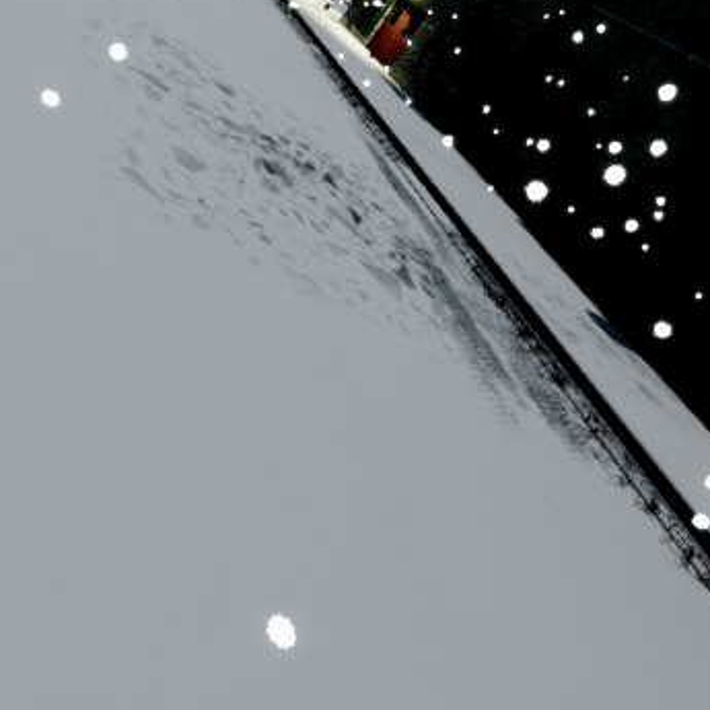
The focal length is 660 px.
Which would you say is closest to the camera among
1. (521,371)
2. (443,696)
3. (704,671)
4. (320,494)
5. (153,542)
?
(153,542)

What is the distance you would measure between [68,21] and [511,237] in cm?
941

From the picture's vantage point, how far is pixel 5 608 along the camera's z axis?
226 cm

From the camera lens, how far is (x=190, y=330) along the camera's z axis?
4216 mm

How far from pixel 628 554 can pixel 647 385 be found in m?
5.58

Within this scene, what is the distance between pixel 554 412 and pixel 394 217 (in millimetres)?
3800

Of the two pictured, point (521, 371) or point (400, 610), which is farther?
point (521, 371)

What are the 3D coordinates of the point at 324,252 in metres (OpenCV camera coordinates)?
(-0.35, -1.10, 6.86)

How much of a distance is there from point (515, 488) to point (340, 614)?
276 cm

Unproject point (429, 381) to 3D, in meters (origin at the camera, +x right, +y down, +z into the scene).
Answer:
(0.66, 0.23, 6.20)

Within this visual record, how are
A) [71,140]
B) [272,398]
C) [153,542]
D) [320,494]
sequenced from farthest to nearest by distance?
[71,140], [272,398], [320,494], [153,542]

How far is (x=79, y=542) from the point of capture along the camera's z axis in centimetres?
264

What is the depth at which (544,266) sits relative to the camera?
13.7 metres

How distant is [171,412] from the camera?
3546 millimetres

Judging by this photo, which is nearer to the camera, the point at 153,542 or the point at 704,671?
the point at 153,542

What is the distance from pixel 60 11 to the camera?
7055 millimetres

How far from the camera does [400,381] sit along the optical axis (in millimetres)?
5775

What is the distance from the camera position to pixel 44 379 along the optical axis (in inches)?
122

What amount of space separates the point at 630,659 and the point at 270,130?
7.37m

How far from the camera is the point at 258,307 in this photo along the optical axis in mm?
5039

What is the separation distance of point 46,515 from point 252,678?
1066 millimetres

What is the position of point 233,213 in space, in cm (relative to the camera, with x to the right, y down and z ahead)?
(-116, -135, 606)

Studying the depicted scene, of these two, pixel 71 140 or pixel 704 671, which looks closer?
pixel 71 140
